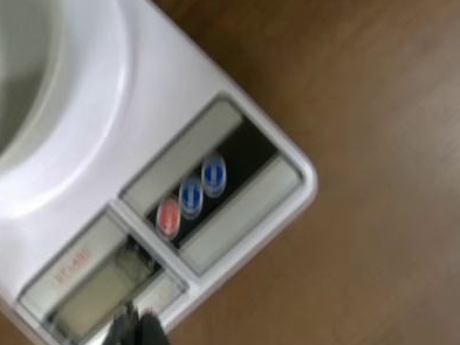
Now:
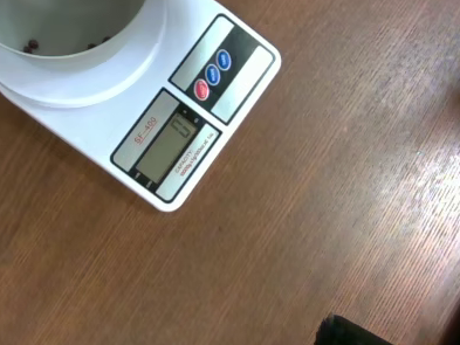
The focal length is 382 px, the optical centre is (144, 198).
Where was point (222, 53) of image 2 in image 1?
[215, 161]
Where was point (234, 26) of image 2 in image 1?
[242, 119]
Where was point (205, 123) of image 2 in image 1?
[165, 269]
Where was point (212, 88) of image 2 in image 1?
[186, 217]
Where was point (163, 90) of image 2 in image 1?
[107, 210]
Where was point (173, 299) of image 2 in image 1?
out of view
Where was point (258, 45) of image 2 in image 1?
[276, 154]
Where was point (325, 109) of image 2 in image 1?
[377, 268]
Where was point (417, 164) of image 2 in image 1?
out of view
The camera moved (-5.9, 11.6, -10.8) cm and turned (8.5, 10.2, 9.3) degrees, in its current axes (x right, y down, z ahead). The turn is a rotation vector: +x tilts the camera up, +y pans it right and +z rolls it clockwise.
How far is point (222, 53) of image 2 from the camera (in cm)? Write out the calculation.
Match in image 1: (215, 161)
Lens distortion: small
Without the rotation = (215, 161) rotated by (-8.5, -10.2, -9.3) degrees = (144, 213)
Parallax in y = 213 - 53 = 160 px
Pixels from centre = 213 - 198 = 15 px
Depth = (focal length * move down - pixels from centre * move ahead) / parallax = (382 * 11.6 - 15 * (-10.8)) / 160 = (4431.2 - (-162)) / 160 = 4593.2 / 160 = 28.7 cm
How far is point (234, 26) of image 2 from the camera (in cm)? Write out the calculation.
Match in image 1: (242, 119)
Lens distortion: small
Without the rotation = (242, 119) rotated by (-8.5, -10.2, -9.3) degrees = (162, 169)
Parallax in y = 169 - 26 = 143 px
Pixels from centre = 169 - 198 = -29 px
Depth = (focal length * move down - pixels from centre * move ahead) / parallax = (382 * 11.6 - (-29) * (-10.8)) / 143 = (4431.2 - 313.2) / 143 = 4118 / 143 = 28.8 cm
